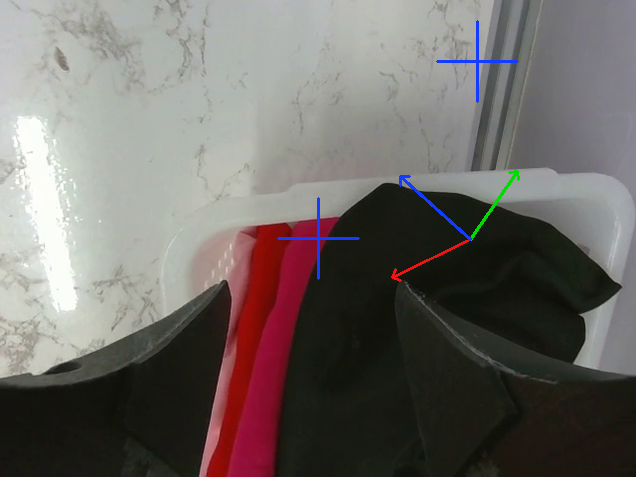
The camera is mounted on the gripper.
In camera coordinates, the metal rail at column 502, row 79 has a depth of 30.2 centimetres.
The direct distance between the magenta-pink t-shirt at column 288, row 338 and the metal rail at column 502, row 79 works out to 26.0 centimetres.
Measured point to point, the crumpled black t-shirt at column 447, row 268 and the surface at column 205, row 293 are 12.9 centimetres apart.
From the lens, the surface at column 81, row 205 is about 25.3 centimetres away.
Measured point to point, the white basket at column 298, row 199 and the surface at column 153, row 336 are 9.8 centimetres apart.
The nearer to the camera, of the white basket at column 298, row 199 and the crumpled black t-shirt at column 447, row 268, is the white basket.
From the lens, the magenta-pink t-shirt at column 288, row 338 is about 19.4 centimetres away.
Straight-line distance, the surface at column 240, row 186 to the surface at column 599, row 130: 25.6 centimetres.
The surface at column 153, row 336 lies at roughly 9.4 centimetres from the camera.
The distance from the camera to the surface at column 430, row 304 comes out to 11.9 centimetres.
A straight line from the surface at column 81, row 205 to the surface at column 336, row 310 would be 18.7 centimetres long.
